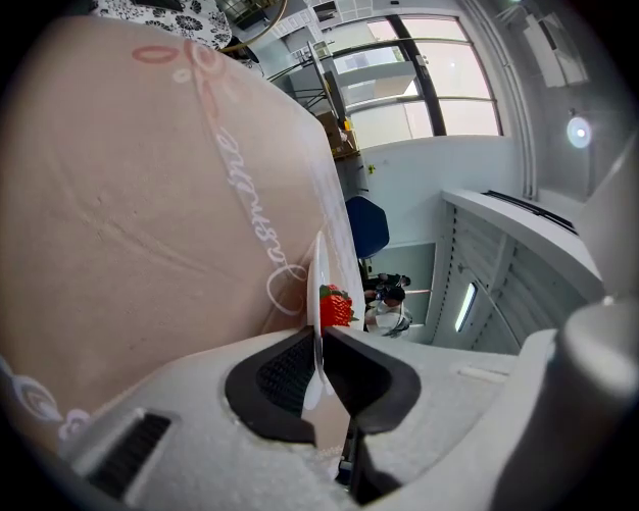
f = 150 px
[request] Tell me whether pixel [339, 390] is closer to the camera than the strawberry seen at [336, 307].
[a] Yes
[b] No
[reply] [a]
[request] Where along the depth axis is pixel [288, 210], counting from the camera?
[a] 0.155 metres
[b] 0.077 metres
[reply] [a]
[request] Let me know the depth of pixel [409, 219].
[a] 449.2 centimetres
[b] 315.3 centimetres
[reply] [b]
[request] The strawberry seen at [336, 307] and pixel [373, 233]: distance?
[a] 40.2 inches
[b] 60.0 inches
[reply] [a]
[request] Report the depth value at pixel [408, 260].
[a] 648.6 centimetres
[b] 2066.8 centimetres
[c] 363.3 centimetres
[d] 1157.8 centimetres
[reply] [c]
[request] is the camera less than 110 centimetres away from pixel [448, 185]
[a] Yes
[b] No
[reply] [b]
